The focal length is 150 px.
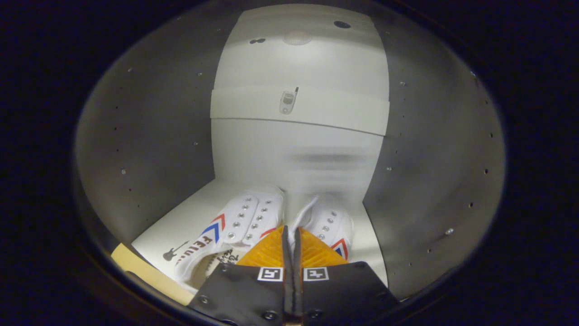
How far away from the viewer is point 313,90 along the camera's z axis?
0.209 metres

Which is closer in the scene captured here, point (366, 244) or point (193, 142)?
point (366, 244)

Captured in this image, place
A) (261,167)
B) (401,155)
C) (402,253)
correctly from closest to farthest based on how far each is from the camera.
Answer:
(402,253) < (401,155) < (261,167)

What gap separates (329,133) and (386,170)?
0.115 meters

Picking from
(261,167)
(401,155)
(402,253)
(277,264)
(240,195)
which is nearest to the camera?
(277,264)

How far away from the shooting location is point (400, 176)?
15.9 cm

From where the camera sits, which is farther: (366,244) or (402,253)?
(366,244)

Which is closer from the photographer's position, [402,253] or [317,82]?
[402,253]

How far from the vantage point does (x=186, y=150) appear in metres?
0.212

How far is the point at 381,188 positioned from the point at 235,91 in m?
0.322

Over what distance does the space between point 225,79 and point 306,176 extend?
27.4cm

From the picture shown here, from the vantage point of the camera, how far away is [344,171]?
254mm

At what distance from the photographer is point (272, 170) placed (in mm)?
281

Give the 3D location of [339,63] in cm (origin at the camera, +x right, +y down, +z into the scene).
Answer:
(7.8, -20.5, 18.1)

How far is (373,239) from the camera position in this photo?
0.559 ft

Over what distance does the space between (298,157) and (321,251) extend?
0.190 m

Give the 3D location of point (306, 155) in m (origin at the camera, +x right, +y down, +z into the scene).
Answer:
(0.022, -0.027, 0.256)

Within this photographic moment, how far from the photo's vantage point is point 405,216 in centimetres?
12.7

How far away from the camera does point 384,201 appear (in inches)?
7.39

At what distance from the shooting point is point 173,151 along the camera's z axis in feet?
0.595

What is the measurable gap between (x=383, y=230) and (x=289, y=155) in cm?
20.8

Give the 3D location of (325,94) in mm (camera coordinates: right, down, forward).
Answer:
(52, -138, 208)

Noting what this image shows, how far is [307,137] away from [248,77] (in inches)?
6.81
